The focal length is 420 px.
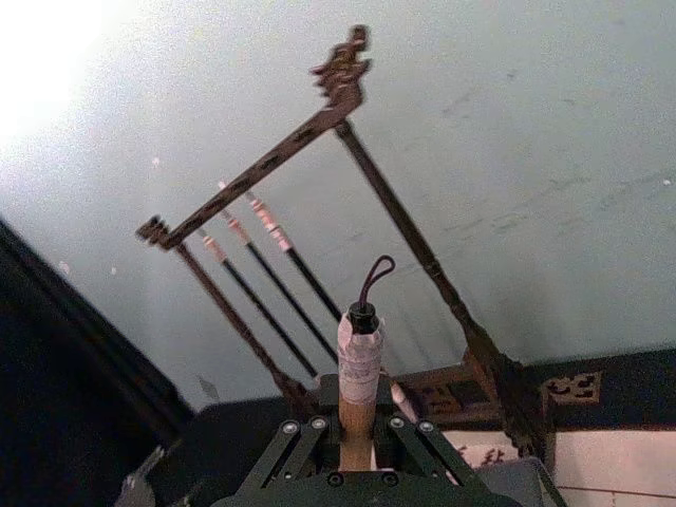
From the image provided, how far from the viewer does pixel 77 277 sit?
3.074 feet

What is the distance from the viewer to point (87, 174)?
2.243 ft

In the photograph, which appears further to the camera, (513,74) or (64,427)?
(64,427)

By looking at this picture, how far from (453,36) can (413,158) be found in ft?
0.361

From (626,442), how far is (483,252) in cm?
19.4

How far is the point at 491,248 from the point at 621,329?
0.142 m

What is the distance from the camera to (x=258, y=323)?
2.260 ft

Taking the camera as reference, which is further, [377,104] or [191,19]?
[191,19]

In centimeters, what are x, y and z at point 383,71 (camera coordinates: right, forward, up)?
(4.3, 36.4, 16.1)

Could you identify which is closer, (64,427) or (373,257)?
(373,257)

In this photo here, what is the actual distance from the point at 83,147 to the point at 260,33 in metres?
0.408

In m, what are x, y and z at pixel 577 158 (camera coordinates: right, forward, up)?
(0.194, 0.331, 0.076)

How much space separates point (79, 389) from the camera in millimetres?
953

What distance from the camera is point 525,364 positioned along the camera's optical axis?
47.2 cm

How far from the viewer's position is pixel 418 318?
512 mm

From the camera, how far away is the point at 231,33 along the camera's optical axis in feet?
1.360

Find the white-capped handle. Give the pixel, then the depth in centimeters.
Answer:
(359, 354), 12.4 centimeters

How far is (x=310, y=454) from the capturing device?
0.123 m
